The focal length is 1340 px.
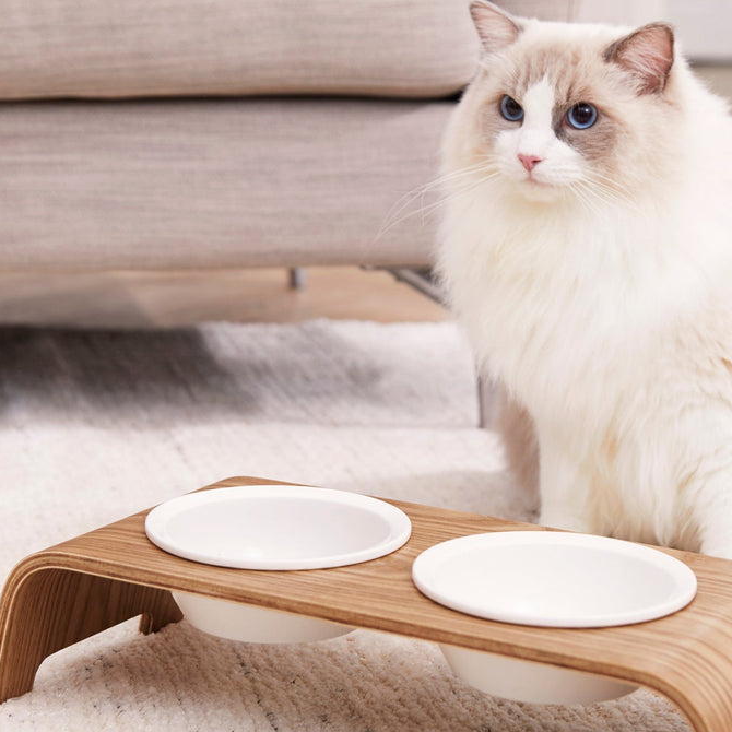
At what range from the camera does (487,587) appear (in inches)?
34.6

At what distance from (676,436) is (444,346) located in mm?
879

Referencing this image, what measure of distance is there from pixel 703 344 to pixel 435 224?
0.50m

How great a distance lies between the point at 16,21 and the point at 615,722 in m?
0.94

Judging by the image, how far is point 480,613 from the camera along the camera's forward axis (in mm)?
770

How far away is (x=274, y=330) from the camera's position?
2038mm

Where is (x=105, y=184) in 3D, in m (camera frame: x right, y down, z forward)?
(-0.29, -0.20, 1.49)

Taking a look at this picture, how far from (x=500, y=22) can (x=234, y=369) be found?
2.88 ft

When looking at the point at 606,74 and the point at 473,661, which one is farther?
the point at 606,74

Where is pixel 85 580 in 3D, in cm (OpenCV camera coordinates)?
(-20, 15, 97)

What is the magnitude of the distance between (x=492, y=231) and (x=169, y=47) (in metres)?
0.52

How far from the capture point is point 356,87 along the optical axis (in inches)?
58.5

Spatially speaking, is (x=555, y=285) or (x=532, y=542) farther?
(x=555, y=285)

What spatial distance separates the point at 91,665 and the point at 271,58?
2.34 feet

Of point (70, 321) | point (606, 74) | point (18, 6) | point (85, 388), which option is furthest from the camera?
point (70, 321)

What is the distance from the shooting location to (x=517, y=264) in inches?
42.1

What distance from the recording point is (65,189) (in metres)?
1.49

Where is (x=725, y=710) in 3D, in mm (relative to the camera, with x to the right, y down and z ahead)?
(190, 182, 713)

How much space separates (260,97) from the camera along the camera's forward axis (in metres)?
1.51

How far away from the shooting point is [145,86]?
1447mm

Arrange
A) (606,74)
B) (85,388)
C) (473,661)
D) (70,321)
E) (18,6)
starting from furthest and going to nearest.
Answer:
(70,321) > (85,388) > (18,6) > (606,74) > (473,661)

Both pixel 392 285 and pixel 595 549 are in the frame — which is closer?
pixel 595 549

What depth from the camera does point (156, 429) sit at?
62.5 inches
